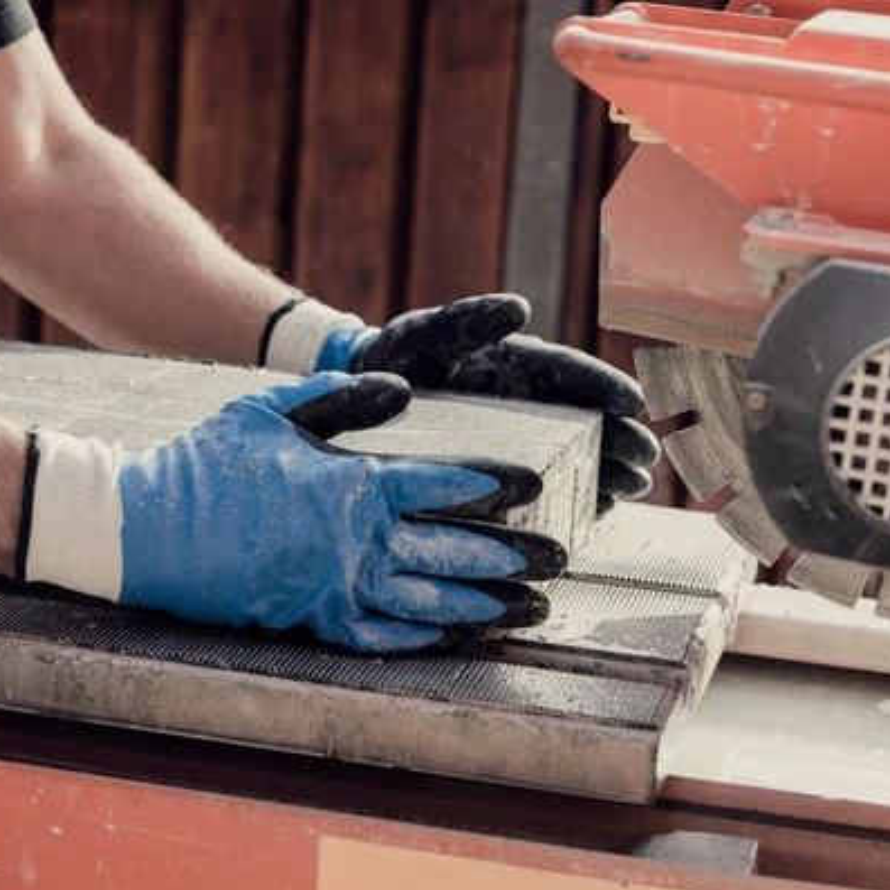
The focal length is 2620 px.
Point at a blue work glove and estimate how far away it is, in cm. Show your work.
Location: (292, 525)
Edge pixels: (28, 498), (561, 552)
Span in pixels = √((561 - 28)² + (552 - 498)²) = 536 px
Real span ≈ 27.3 cm
Distance from the camera = focal length × real span / span in pixels = 2620 × 27.3 / 536 = 133.4 cm
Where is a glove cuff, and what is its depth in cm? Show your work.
Location: (72, 516)
Edge pixels: (63, 433), (77, 590)
Span in pixels = √((77 - 63)² + (590 - 433)²) = 158 px
Real span ≈ 8.1 cm
Distance from the camera = focal length × real span / span in pixels = 2620 × 8.1 / 158 = 134.3 cm
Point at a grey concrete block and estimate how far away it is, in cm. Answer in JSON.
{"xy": [200, 391], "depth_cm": 156.8}
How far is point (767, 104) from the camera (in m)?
1.172
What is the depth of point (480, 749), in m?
1.263
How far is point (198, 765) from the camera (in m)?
1.282
